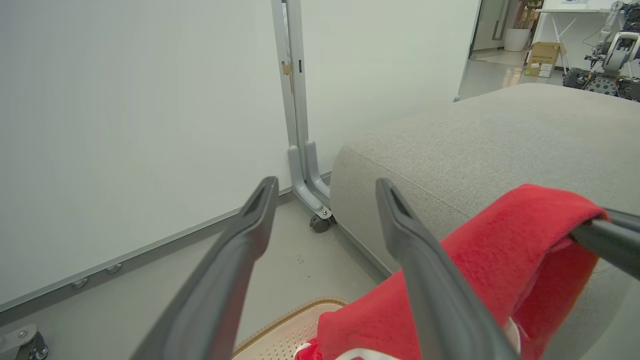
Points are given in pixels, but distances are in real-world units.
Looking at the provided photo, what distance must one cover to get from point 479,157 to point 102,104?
77.5cm

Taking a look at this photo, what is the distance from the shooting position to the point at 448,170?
0.452 m

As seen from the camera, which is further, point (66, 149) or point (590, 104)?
point (590, 104)

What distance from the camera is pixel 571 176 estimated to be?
405 millimetres

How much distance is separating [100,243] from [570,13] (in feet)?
13.957

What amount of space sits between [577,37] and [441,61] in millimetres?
2763

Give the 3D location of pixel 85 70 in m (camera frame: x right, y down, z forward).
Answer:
(-0.465, -0.201, 0.460)

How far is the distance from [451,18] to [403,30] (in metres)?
0.311

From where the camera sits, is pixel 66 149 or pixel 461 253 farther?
pixel 66 149

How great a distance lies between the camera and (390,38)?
88.0 centimetres

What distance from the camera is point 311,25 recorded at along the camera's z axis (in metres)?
0.693

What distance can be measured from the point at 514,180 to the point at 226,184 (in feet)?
2.295

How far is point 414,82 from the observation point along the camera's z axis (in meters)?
1.057

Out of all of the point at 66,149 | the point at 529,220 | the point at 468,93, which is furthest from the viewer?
the point at 468,93

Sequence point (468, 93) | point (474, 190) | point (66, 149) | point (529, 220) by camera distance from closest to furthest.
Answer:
point (529, 220) < point (474, 190) < point (66, 149) < point (468, 93)

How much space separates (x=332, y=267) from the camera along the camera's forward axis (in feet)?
2.251

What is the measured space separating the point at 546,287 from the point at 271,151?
723 millimetres

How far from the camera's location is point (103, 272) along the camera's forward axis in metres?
0.686

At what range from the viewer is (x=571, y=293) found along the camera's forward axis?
136 mm

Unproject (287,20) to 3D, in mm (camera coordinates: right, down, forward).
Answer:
(-91, -412, 658)

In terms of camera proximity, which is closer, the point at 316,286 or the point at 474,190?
the point at 474,190

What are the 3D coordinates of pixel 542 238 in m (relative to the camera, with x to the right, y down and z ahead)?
(0.106, 0.032, 0.113)

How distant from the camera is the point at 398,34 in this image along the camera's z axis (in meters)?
0.894
